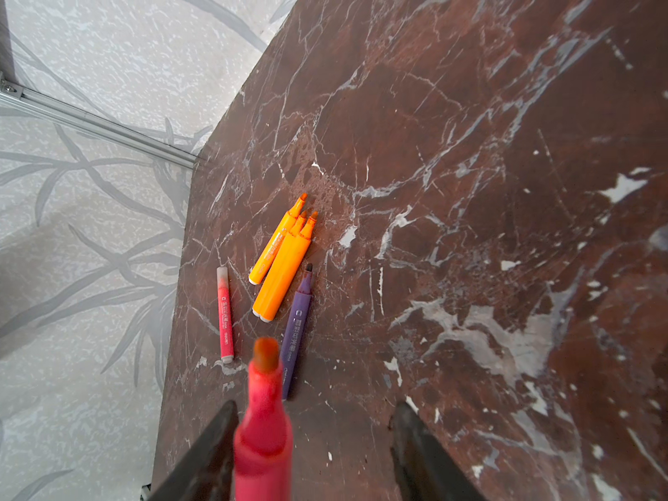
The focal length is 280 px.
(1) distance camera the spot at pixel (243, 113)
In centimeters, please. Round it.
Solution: Around 50 cm
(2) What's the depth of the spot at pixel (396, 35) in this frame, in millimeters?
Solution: Around 243 mm
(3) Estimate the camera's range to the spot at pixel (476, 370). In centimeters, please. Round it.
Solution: Around 15 cm
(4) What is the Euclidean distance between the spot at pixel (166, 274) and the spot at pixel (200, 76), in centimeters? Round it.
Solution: Around 43 cm
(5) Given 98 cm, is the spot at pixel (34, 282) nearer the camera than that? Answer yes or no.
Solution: Yes
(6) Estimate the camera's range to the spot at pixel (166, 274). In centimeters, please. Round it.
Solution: Around 67 cm
